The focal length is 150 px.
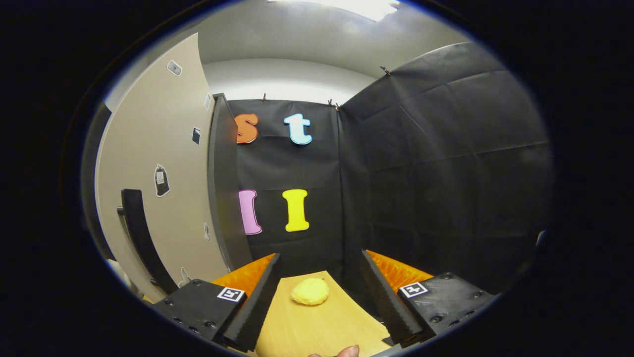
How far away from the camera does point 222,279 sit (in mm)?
72

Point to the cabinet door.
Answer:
[163, 188]

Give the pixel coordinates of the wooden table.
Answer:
(317,327)
